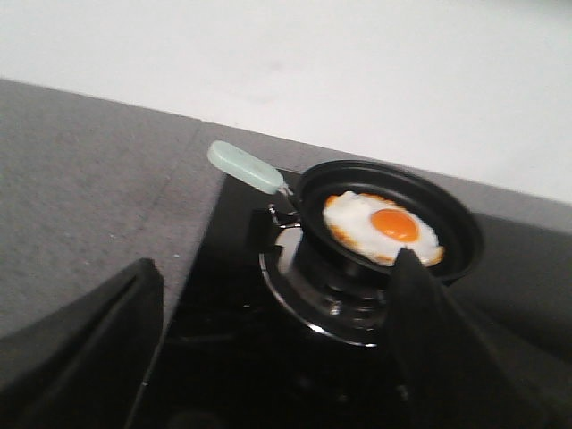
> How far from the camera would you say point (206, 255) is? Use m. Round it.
Depth: 0.41 m.
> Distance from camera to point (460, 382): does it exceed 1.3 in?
Yes
